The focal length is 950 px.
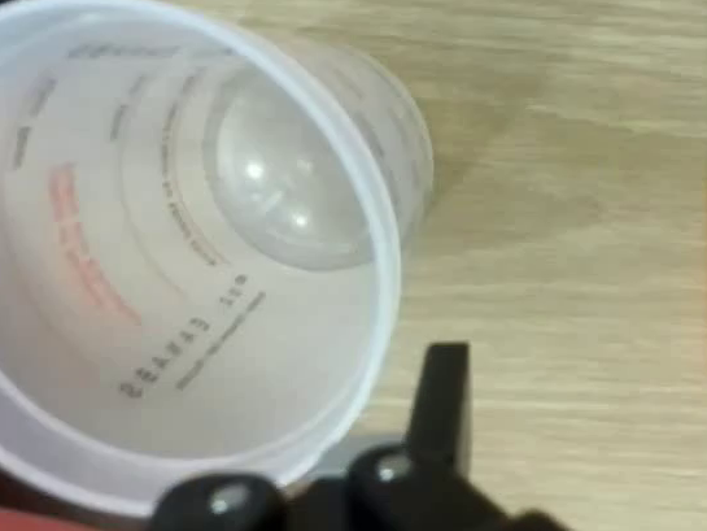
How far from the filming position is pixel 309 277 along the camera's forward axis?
0.277 metres

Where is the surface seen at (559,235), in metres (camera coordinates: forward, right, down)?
(0.265, 0.058, -0.009)

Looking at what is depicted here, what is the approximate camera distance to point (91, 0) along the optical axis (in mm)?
158

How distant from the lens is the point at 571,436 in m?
0.283

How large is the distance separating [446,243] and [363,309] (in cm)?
3.5

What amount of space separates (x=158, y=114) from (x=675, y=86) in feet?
0.433

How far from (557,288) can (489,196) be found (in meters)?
0.033

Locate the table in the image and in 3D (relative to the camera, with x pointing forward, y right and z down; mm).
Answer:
[542, 133], at (257, 52, -36)

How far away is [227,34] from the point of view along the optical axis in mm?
158

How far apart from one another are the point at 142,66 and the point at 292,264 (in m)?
0.080

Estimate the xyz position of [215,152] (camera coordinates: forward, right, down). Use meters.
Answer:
(0.273, -0.037, -0.031)

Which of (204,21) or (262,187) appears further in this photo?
(262,187)

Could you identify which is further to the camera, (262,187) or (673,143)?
(262,187)

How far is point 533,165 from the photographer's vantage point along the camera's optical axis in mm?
260

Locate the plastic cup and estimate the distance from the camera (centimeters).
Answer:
(139,248), 23.8 centimeters

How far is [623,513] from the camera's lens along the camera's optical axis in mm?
287

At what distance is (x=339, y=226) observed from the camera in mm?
276

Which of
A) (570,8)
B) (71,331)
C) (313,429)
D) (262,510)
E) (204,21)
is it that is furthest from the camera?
(570,8)

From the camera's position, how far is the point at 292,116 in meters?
0.266
